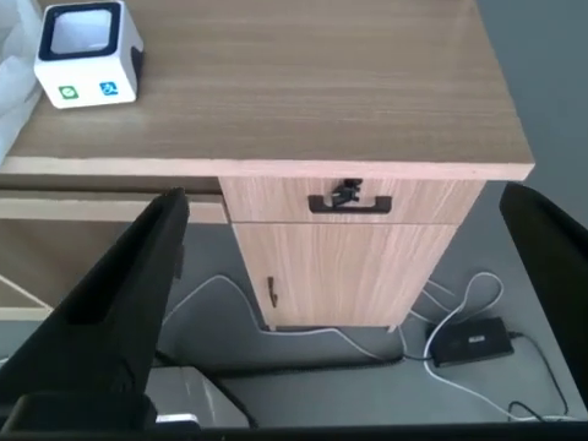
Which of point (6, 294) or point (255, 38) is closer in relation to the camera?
point (255, 38)

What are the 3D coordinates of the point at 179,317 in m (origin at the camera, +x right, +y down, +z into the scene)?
(-0.287, 0.244, 1.017)

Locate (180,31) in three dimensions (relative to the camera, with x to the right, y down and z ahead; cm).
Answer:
(-15.8, -26.5, 56.2)

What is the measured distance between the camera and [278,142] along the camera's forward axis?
441 millimetres

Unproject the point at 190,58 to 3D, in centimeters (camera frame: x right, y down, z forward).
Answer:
(-13.5, -21.3, 52.6)

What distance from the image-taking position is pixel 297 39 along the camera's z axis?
55.0 centimetres

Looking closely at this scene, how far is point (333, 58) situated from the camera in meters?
0.527

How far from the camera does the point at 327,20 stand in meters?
0.577

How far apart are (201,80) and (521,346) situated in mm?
1009

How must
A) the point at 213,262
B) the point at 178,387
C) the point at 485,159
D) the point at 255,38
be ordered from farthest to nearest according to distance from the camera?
the point at 213,262
the point at 178,387
the point at 255,38
the point at 485,159

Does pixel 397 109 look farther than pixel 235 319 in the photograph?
No

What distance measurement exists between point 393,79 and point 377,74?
2.1 centimetres

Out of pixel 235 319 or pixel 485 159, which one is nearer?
pixel 485 159

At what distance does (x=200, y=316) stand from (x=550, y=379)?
2.936 ft

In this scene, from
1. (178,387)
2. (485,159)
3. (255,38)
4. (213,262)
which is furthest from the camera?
(213,262)

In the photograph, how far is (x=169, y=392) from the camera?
80.7 centimetres

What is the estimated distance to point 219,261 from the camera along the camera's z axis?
1.092 meters

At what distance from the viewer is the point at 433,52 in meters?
0.536

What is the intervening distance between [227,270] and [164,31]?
2.133 ft

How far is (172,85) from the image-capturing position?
0.497m

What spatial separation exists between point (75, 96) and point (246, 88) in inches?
7.58

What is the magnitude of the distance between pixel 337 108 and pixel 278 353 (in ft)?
2.208

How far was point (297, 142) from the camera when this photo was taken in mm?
441
